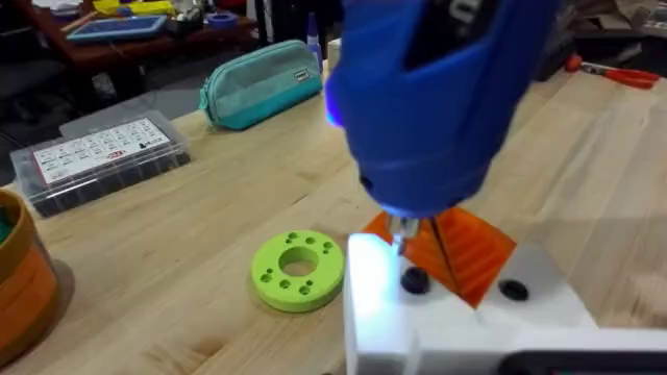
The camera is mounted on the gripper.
camera-to-pixel (23, 135) minus camera-to-pixel (174, 40)?
(a) 101.6 centimetres
(b) 188.3 centimetres
(c) 29.5 centimetres
(d) 54.8 centimetres
Answer:
a
Estimate how far from the lens the teal pouch at (261, 77) is.
(a) 62.5 centimetres
(b) 107.1 centimetres
(c) 314.4 centimetres
(d) 183.5 centimetres
Answer:
a
I'm trying to figure out if pixel (70, 96) or pixel (630, 305) is closer to the camera. Which?
(a) pixel (70, 96)
(b) pixel (630, 305)
Answer:
b
Determine the distance from pixel (630, 305) to the teal pouch at (261, 77).
(a) 55.9 centimetres
(b) 116.6 centimetres
(c) 243.0 centimetres
Answer:
a
So how far away from us is the orange bucket at (21, 292) in this picture?
(a) 29.2 centimetres
(b) 75.0 centimetres
(c) 18.2 centimetres
(d) 46.8 centimetres
Answer:
a
